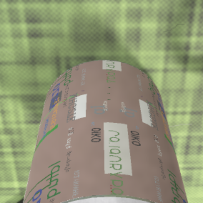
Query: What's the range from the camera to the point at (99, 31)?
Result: It's about 8 inches away.
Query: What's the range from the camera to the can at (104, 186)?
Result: It's about 5 inches away.
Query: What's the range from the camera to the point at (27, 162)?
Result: It's about 10 inches away.
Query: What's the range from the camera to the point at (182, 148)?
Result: It's about 10 inches away.
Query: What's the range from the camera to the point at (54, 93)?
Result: It's about 8 inches away.
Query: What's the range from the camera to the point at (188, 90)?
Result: It's about 9 inches away.
